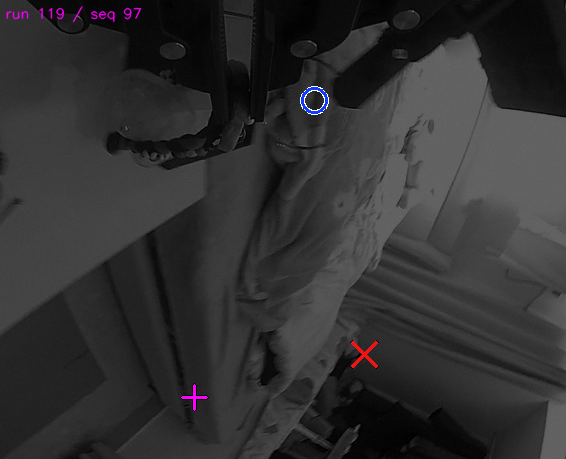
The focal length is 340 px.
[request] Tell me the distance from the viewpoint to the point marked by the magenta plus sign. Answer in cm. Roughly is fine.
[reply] 97
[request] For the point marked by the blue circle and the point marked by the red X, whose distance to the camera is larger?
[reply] point marked by the red X
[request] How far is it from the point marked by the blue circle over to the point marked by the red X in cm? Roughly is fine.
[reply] 233
